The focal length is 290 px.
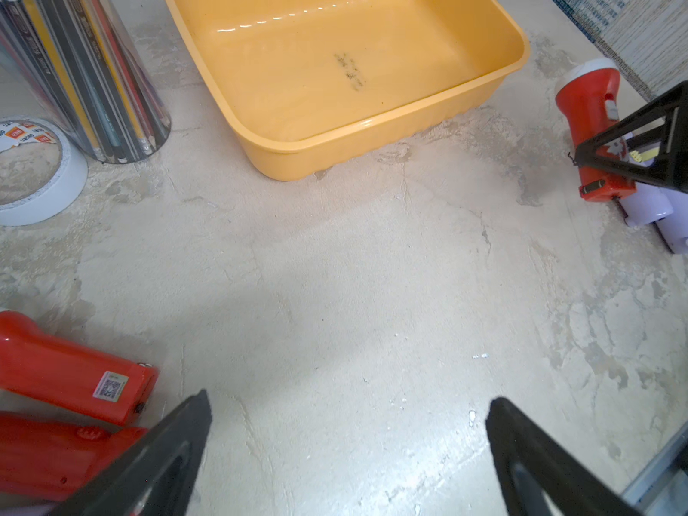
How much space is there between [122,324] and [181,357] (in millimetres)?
54

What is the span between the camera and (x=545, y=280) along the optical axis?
301 mm

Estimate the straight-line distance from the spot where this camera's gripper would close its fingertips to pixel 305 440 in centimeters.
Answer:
15.9

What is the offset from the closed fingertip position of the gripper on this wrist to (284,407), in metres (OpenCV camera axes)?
(-0.049, 0.063, 0.136)

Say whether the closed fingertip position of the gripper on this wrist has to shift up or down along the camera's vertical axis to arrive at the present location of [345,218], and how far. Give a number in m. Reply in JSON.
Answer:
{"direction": "up", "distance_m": 0.087}

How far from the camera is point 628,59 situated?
0.469 m

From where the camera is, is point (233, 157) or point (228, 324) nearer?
point (228, 324)

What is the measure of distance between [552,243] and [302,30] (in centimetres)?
39.3

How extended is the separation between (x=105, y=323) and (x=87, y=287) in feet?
0.111

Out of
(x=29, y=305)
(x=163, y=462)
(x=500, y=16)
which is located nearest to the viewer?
(x=163, y=462)

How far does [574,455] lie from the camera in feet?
0.812

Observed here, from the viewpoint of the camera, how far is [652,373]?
0.281 m

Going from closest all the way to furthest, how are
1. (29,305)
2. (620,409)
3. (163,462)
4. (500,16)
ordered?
(163,462) → (29,305) → (620,409) → (500,16)

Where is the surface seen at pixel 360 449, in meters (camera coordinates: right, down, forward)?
(0.013, 0.140, 0.230)

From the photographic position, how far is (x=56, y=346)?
0.665ft

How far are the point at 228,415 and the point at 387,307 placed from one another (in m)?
0.152

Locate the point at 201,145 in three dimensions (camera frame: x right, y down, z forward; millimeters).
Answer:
(-147, -110, 301)

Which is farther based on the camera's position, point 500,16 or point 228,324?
point 500,16

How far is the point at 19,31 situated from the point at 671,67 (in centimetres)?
77.3

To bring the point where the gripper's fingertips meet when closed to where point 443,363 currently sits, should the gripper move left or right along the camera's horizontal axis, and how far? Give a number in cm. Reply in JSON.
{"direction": "right", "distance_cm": 8.7}

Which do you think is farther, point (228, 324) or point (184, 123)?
point (184, 123)

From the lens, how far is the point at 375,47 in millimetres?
377

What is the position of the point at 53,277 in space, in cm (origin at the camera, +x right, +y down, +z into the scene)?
(-23.6, 1.5, 24.2)

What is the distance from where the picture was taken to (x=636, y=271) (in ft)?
1.046

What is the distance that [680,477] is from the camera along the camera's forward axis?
25.2 cm

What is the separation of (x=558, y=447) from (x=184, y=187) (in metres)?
0.316

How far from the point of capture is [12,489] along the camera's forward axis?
0.180 meters
